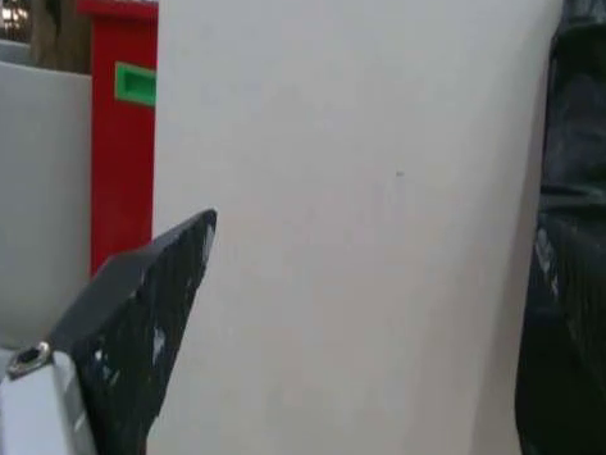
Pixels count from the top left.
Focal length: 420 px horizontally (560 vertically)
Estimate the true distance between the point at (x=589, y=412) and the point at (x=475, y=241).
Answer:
0.161 meters
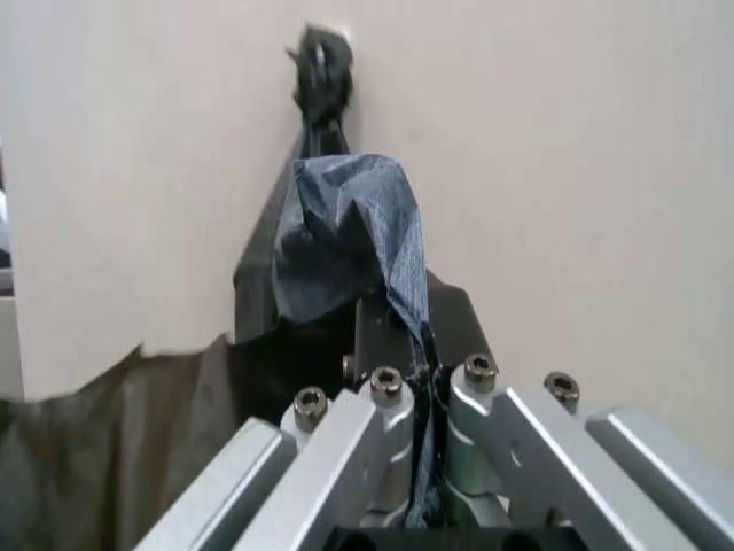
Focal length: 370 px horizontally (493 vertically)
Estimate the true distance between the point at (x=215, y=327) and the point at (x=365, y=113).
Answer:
0.300 meters
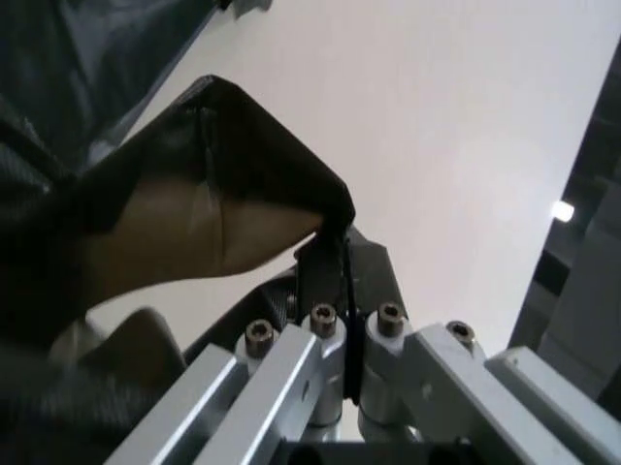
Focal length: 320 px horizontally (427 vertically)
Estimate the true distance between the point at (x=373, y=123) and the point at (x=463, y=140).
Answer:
0.286 meters
